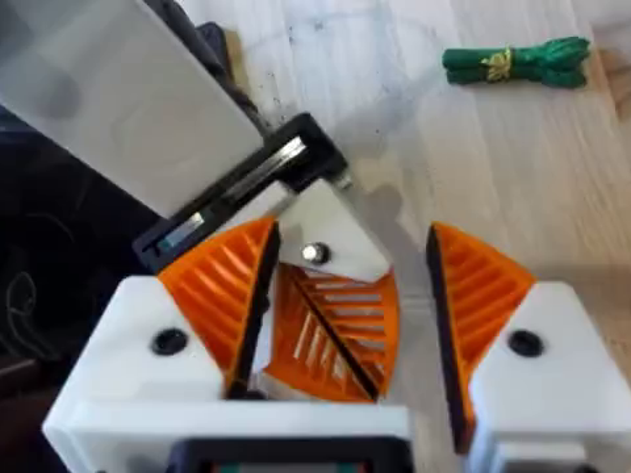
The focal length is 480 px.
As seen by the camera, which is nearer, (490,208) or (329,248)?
(329,248)

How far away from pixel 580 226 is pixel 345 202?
0.215 meters

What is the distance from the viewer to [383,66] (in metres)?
0.393

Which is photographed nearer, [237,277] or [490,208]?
[237,277]

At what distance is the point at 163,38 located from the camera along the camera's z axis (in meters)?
0.159

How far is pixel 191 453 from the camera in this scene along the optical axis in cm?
9.7

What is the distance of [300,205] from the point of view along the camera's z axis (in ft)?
0.708

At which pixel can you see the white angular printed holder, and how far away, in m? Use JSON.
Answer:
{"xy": [329, 243], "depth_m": 0.214}

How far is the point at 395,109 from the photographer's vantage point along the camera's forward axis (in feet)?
1.272

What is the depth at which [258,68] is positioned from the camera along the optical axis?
431mm

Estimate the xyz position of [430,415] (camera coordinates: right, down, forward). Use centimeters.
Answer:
(8.8, 13.8, 36.7)

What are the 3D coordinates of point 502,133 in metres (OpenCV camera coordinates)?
(0.143, -0.079, 0.360)

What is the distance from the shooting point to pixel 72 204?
1.633 meters

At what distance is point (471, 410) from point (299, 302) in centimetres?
12.4

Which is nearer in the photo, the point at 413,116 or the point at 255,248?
the point at 255,248

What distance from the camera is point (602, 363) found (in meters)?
0.113

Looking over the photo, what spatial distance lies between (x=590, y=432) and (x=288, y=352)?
0.144m

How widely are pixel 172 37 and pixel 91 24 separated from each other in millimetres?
25
